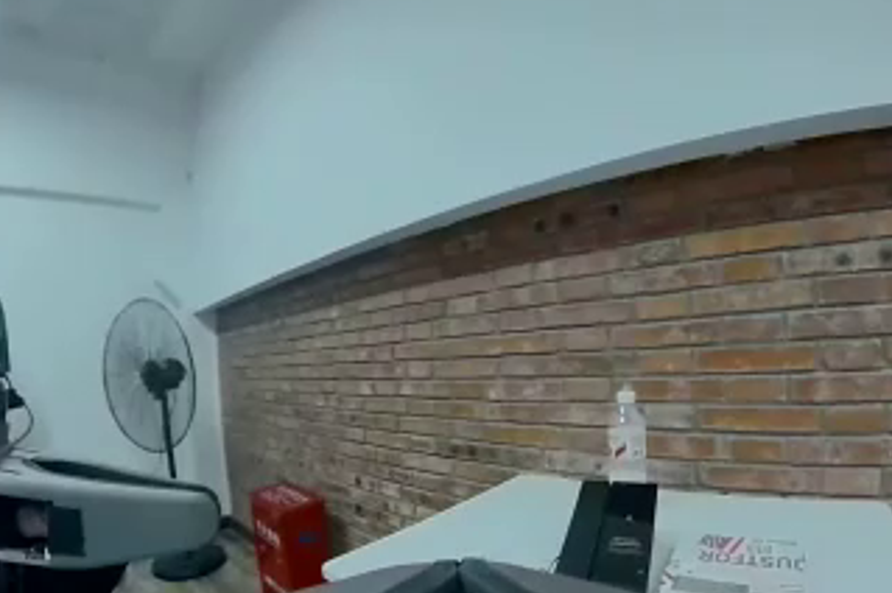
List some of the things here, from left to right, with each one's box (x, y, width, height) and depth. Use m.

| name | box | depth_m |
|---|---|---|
| black standing fan | [103, 296, 123, 286] | 1.923 |
| clear plastic bottle | [607, 386, 42, 95] | 0.732 |

